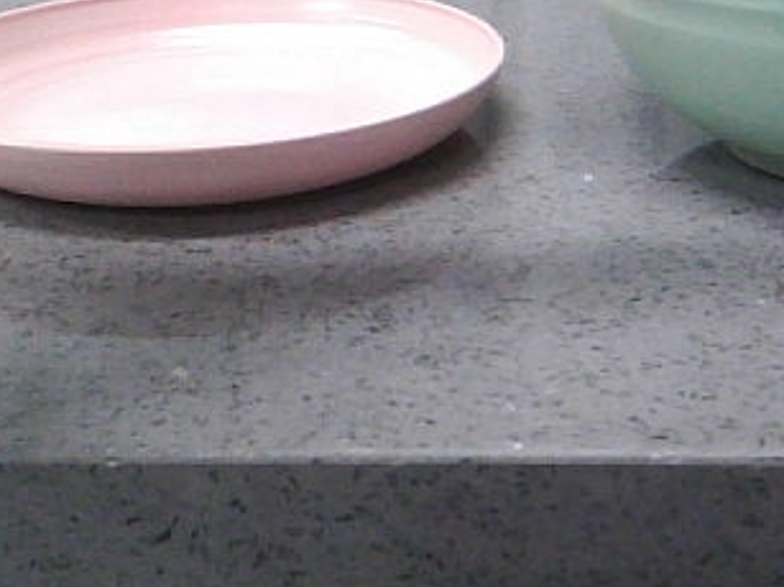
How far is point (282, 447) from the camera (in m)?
0.252
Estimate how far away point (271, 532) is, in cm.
25.7
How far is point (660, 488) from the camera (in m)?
0.252
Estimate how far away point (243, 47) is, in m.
0.502
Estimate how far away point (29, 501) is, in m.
0.255
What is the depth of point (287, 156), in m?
0.340
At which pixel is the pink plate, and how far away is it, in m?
(47, 98), 0.455 m
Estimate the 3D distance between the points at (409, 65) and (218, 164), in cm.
16.0
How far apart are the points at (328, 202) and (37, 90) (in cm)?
15.7
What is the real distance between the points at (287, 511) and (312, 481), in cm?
0.9
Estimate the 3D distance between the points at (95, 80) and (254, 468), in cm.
27.3
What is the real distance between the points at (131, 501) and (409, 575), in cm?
5.8
